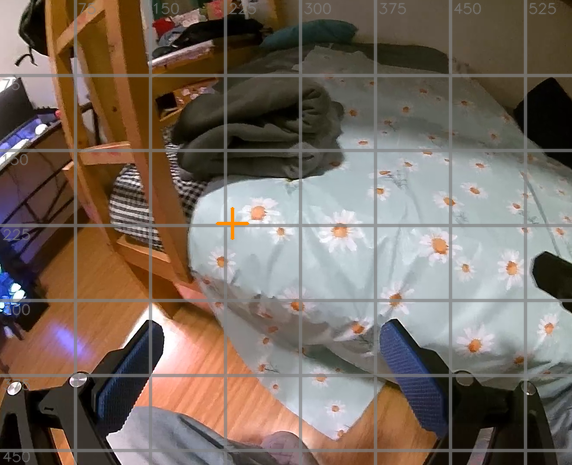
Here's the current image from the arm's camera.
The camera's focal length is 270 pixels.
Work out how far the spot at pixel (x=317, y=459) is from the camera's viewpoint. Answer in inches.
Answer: 19.5
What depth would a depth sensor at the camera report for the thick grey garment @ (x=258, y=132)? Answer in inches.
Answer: 16.0
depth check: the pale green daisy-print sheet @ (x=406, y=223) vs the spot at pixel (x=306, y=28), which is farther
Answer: spot at pixel (x=306, y=28)
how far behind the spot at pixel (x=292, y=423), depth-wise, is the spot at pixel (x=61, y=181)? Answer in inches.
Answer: 30.6
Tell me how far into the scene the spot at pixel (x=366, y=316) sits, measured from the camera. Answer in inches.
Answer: 13.8
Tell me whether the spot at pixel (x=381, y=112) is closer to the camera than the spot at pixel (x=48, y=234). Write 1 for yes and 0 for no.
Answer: 1
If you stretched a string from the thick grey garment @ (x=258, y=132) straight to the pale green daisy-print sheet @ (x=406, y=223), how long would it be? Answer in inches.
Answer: 10.7
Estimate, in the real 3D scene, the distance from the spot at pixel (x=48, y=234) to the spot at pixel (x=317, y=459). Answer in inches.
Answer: 80.8
